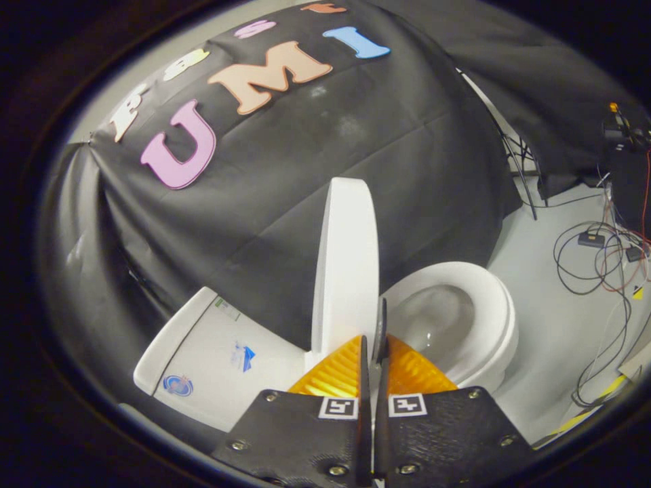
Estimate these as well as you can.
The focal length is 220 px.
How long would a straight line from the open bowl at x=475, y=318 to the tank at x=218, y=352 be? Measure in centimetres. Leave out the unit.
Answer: 43.5
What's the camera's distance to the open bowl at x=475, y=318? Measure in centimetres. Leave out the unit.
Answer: 26.1
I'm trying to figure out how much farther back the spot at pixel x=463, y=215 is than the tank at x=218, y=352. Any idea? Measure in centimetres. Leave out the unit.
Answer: 36.9
